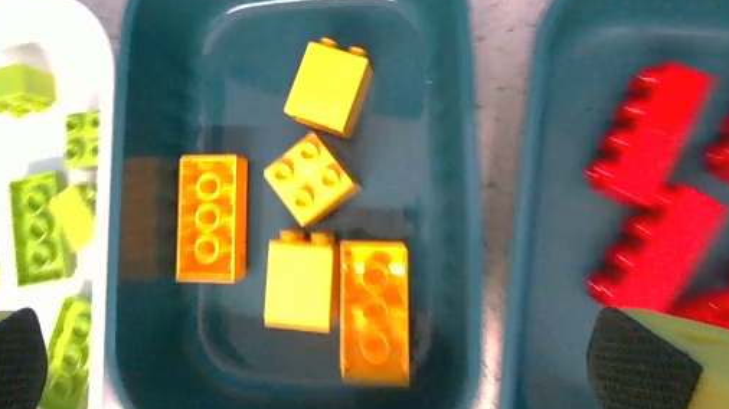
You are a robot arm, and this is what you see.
<question>In this image, is the red legos at (669, 242) less than 400 mm from the tips of the fingers? (yes/no)</question>
<answer>Yes.</answer>
<question>Fingertips to the orange-yellow legos at (211, 218): how far, in mm? Just the number.</question>
<answer>216</answer>
